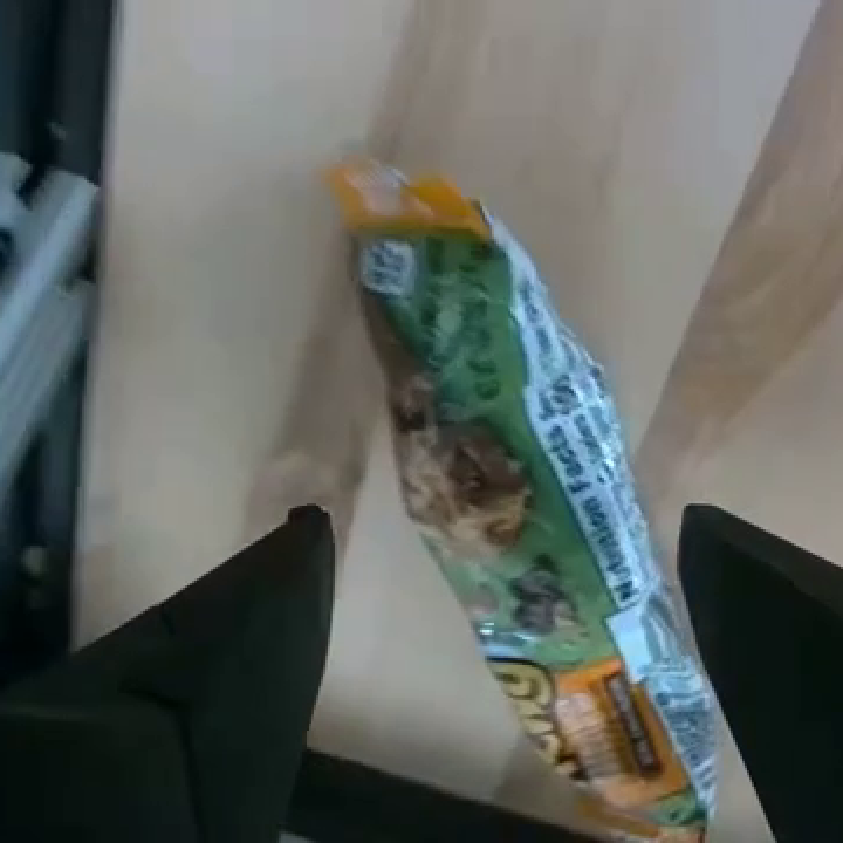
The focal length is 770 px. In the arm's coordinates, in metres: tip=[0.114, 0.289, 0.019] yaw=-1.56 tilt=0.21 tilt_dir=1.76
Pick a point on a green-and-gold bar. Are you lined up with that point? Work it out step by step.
Green-and-gold bar: at (528, 528)
Where the gripper would land: (531, 524)
Gap right in the image ≈ 0.000 m
Gap up in the image ≈ 0.000 m
Image right, in the arm's axes = (cos(yaw), sin(yaw)) = (cos(-1.56), sin(-1.56)) = (0.011, -1.000)
Image up, in the arm's axes = (-sin(yaw), cos(yaw)) = (1.000, 0.011)
Move = gap right × image right + gap up × image up = 0.000 × (0.011, -1.000) + 0.000 × (1.000, 0.011) = (0.000, 0.000) m
Goal = tip + move = (0.114, 0.289) + (0.000, 0.000) = (0.114, 0.289) m
Distance to move = √(0.000² + 0.000²) = 0.000 m
Lined up (within 0.02 m)? 0.000 < 0.02, so yes
